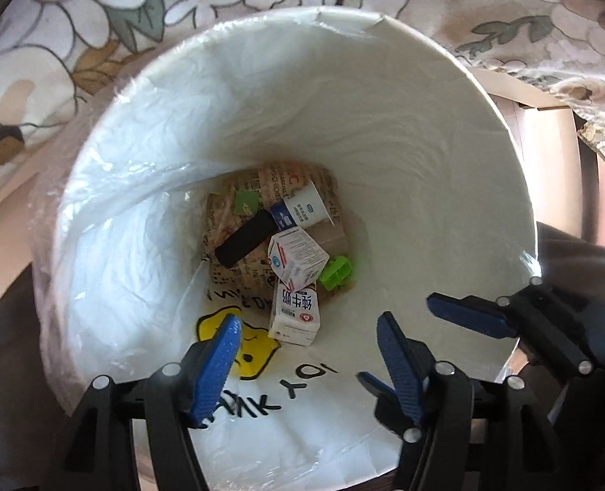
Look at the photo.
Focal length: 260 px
### Tell me which of the point at [443, 65] and the point at [474, 255] sits nearer to the lens.
the point at [443, 65]

### At what distance from the camera does the point at [282, 268] appear?
29.3 cm

### How far back from the point at [169, 319] is the point at [314, 227] along the optical axis?
16.8 cm

### Let me know the depth of the point at [434, 453].
4.1 cm

### what is distance of the point at [429, 113] to the camera
10.9 cm

